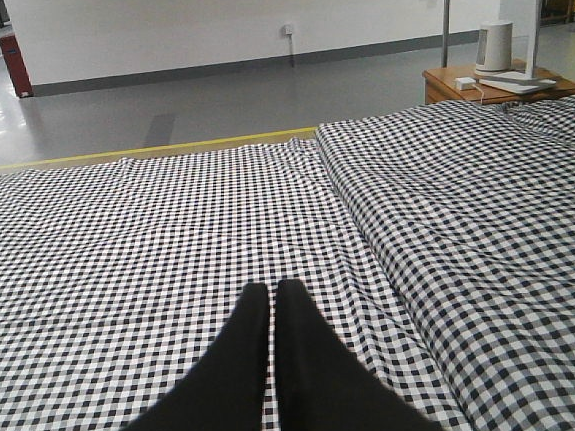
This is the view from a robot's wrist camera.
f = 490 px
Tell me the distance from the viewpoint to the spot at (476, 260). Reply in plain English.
The depth of the spot at (476, 260) is 75.1 cm.
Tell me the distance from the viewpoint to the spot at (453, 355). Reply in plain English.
The depth of the spot at (453, 355) is 63.1 cm.
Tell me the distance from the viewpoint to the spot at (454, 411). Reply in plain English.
The depth of the spot at (454, 411) is 61.2 cm.
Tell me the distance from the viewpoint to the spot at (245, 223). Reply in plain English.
The depth of the spot at (245, 223) is 106.4 cm.
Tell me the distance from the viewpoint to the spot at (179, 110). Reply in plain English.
The depth of the spot at (179, 110) is 362.1 cm.
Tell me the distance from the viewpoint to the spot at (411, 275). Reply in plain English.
The depth of the spot at (411, 275) is 76.6 cm.
